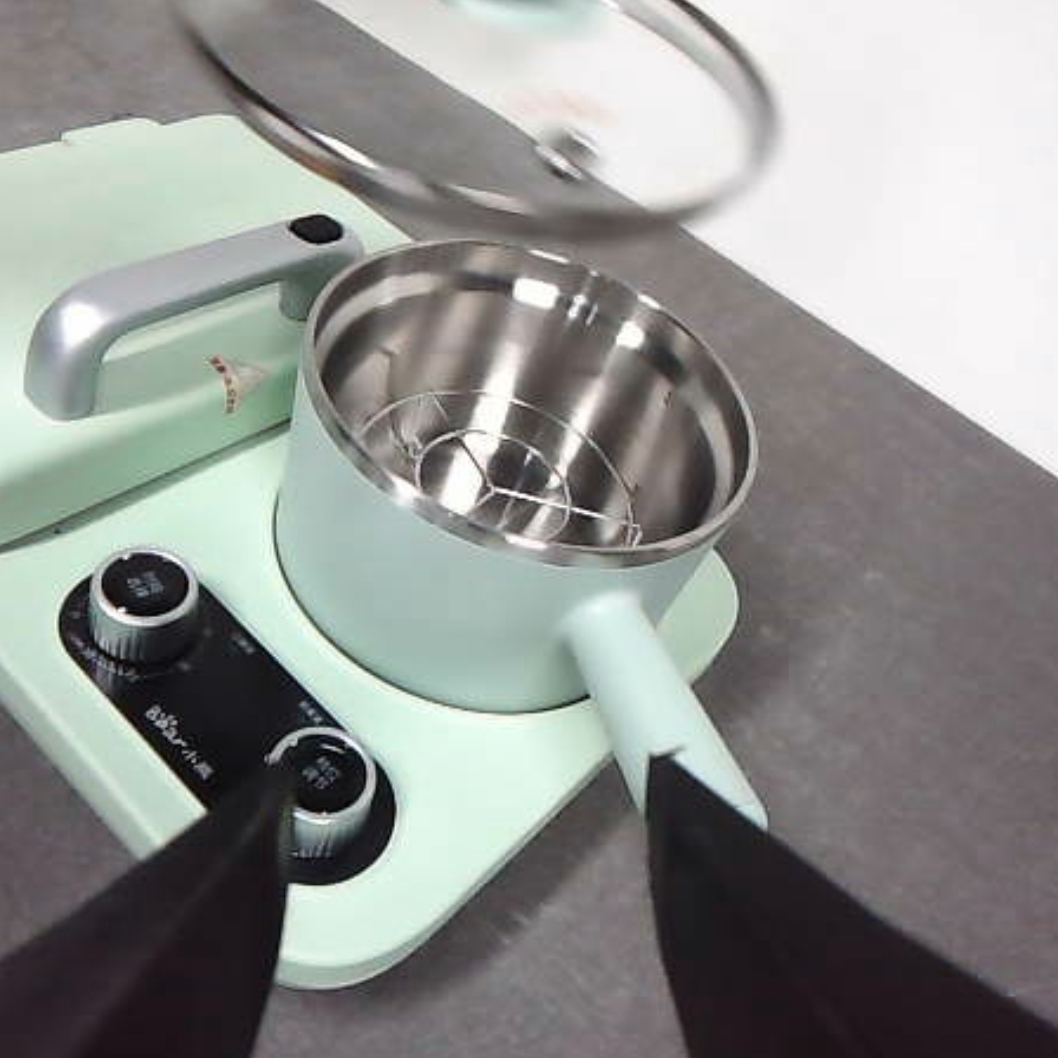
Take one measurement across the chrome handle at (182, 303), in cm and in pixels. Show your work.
Real size ≈ 13.2 cm
Opposite edges: (25, 375), (348, 229)
Apparent size = √((348 - 25)² + (375 - 229)²) = 354 px
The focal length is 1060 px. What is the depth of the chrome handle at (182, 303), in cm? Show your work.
Depth = focal length · real size / apparent size = 1060 · 13.2 / 354 = 39.5 cm
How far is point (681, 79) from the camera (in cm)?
72.4
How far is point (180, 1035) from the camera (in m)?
0.087
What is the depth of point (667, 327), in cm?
38.7
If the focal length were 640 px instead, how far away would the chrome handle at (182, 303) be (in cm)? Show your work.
Depth = focal length · real size / apparent size = 640 · 13.2 / 354 = 23.9 cm
